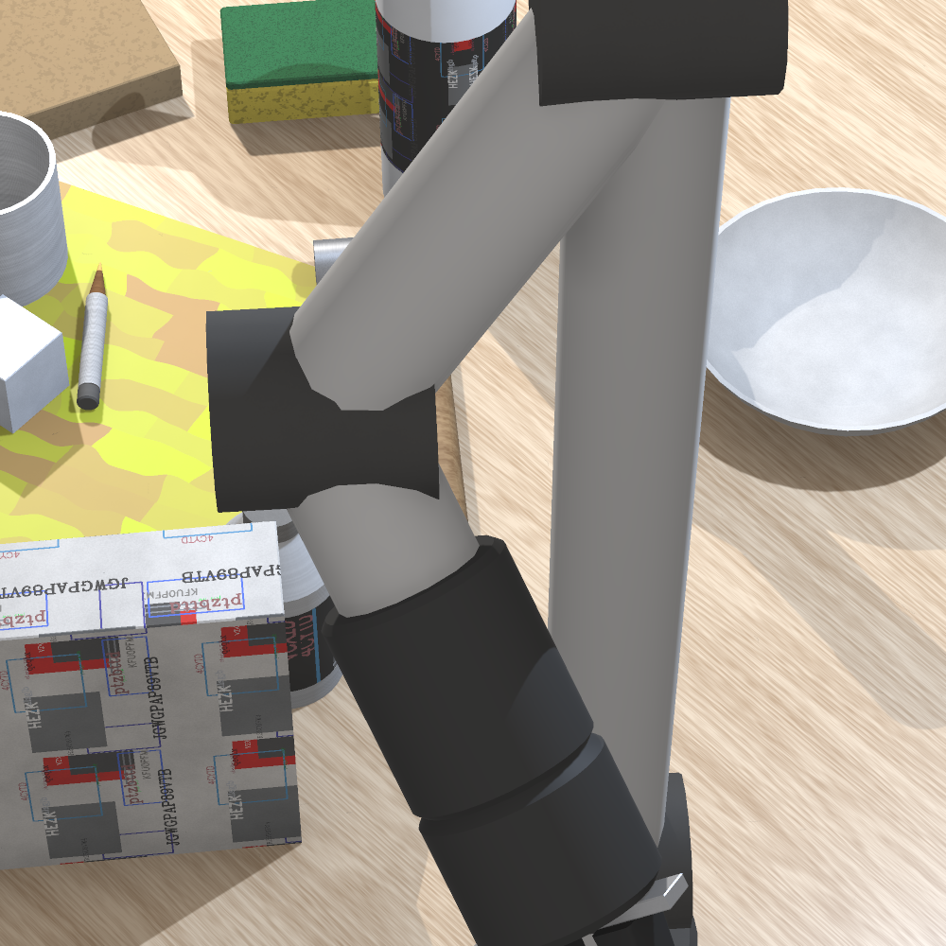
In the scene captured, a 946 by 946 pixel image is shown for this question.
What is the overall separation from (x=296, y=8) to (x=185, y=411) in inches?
11.09

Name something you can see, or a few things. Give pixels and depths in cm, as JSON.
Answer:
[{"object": "sponge", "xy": [300, 60], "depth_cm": 226.9}, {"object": "marker", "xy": [93, 344], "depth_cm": 216.5}]

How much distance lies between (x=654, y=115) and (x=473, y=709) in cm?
22.9

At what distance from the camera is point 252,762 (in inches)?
75.40

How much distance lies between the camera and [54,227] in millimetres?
2181

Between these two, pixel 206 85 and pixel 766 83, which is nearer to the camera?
pixel 766 83

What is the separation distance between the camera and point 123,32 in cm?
229.8

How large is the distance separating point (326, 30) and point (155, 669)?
21.97 inches

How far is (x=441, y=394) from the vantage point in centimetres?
212.4

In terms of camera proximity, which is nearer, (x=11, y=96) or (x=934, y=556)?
(x=934, y=556)

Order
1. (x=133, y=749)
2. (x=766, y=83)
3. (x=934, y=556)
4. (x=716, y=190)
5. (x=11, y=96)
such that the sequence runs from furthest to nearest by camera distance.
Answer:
(x=11, y=96)
(x=934, y=556)
(x=133, y=749)
(x=716, y=190)
(x=766, y=83)

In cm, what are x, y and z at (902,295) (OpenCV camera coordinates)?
(23.5, -9.7, 218.8)

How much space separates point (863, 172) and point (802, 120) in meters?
0.052

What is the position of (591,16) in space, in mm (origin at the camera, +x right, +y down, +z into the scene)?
(37, -144, 1256)

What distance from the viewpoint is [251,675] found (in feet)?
6.106

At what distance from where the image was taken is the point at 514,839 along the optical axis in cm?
140.6

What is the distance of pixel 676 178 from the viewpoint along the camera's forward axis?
4.387ft

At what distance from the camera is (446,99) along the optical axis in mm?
2147
